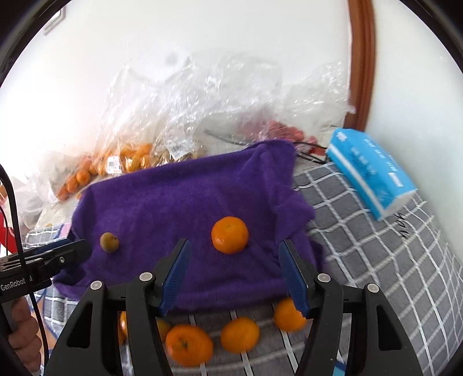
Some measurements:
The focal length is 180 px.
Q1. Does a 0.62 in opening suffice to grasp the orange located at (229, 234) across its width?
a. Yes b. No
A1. b

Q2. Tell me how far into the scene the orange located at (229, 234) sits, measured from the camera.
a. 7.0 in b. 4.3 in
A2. a

